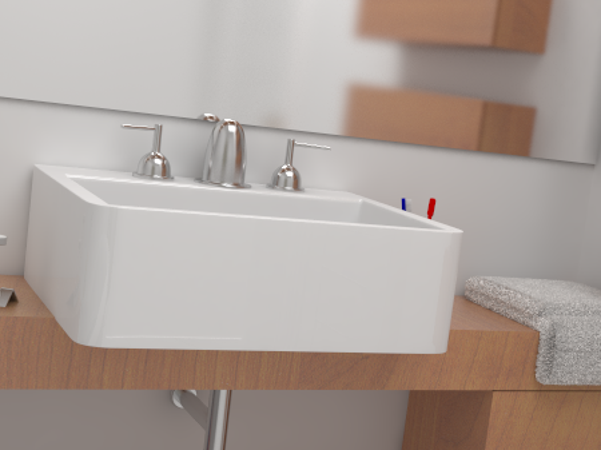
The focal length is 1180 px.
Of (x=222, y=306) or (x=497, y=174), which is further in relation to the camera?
(x=497, y=174)

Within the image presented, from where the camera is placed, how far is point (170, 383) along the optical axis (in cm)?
210

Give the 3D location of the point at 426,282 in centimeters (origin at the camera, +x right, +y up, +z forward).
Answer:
(22, -10, 203)

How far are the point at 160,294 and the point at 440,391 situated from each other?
89cm

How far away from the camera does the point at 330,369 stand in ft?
7.24

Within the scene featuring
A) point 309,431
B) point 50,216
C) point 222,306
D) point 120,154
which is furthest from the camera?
point 309,431

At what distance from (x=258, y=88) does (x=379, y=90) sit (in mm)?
272

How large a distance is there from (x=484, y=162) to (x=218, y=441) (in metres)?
0.89

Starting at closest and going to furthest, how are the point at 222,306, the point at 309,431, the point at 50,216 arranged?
the point at 222,306 < the point at 50,216 < the point at 309,431

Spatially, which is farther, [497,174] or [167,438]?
[497,174]

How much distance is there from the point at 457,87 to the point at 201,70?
0.58m

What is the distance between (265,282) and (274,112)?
2.04ft

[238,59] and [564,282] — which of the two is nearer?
[238,59]

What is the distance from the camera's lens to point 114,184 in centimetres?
223

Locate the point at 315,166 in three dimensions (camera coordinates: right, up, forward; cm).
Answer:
(3, 12, 252)

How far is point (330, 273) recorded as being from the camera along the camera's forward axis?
1966 millimetres

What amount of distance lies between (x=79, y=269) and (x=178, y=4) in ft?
2.32

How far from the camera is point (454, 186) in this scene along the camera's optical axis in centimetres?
265

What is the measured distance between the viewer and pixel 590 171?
9.10 feet

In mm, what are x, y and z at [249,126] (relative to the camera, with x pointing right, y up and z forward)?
(-103, 201, 2453)

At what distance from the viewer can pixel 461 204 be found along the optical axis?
266 centimetres

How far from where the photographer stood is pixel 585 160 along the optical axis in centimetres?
275

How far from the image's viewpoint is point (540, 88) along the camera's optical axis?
2677mm
